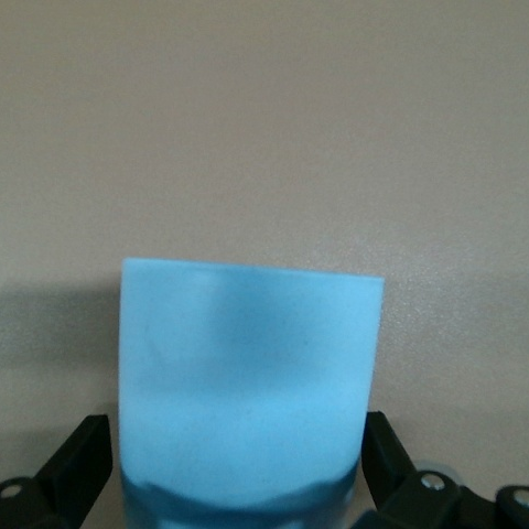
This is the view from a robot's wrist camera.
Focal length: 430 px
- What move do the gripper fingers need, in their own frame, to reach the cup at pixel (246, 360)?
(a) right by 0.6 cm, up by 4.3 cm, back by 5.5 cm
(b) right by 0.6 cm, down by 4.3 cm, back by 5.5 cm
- a
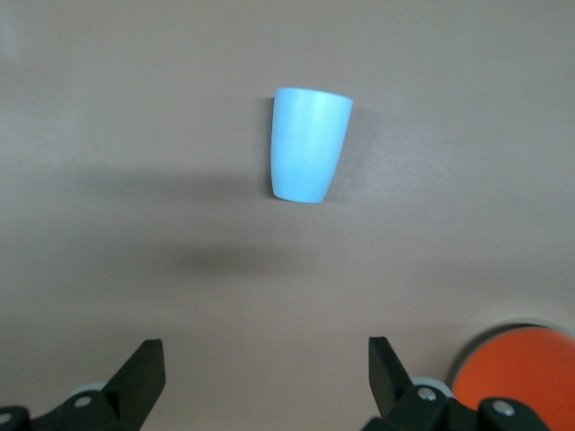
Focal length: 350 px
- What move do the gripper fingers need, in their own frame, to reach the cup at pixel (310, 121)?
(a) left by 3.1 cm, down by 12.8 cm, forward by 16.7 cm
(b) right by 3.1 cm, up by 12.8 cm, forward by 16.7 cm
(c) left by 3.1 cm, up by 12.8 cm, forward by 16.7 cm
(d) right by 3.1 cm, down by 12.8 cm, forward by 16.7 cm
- b
